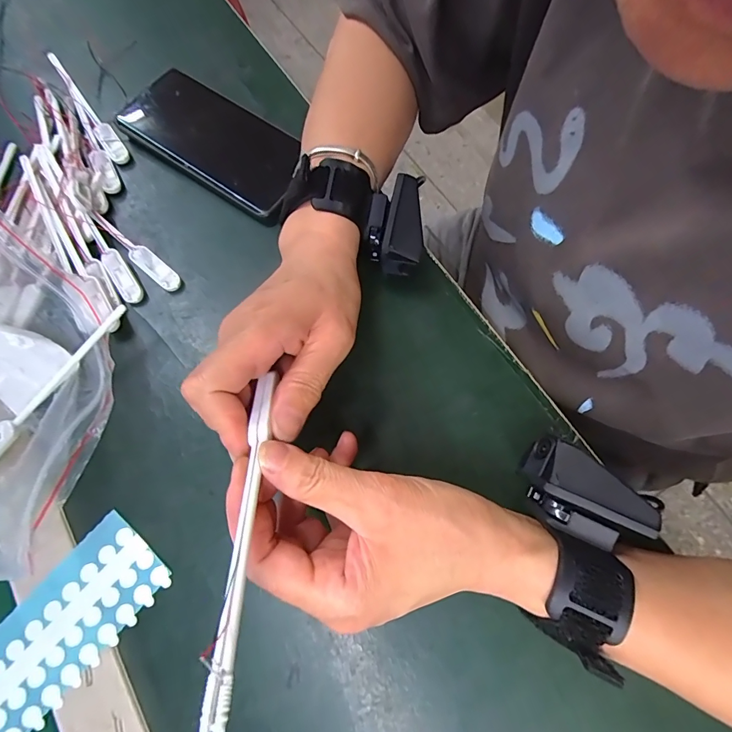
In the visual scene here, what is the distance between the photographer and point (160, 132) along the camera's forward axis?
0.323 m

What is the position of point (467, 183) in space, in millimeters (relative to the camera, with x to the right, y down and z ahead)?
(302, -544, 1201)

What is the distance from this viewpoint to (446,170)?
1.166m

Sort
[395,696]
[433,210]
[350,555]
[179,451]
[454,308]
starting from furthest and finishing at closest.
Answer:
[433,210] > [454,308] > [179,451] > [395,696] > [350,555]

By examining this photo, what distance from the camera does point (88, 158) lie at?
324mm

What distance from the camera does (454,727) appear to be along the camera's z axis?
217 mm

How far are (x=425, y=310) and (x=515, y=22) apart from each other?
18.6 cm

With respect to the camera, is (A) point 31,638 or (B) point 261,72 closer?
(A) point 31,638

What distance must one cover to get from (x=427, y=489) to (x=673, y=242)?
0.552ft

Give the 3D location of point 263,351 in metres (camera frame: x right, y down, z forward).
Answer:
(-0.048, -0.007, 0.191)

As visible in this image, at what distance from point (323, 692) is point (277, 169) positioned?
351 mm

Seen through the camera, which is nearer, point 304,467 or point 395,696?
point 304,467

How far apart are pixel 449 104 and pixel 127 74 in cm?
28.9

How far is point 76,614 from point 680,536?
1.108m

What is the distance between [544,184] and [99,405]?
0.307m

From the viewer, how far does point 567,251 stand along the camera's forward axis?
0.256 meters

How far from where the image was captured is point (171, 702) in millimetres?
223

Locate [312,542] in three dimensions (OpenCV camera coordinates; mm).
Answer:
(-28, 92, 210)

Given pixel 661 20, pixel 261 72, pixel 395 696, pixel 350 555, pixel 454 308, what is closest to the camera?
pixel 661 20

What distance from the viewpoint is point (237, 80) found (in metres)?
0.353

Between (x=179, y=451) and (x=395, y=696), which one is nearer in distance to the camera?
(x=395, y=696)

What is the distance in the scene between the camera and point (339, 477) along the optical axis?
179 mm

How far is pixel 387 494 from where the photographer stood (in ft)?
0.568
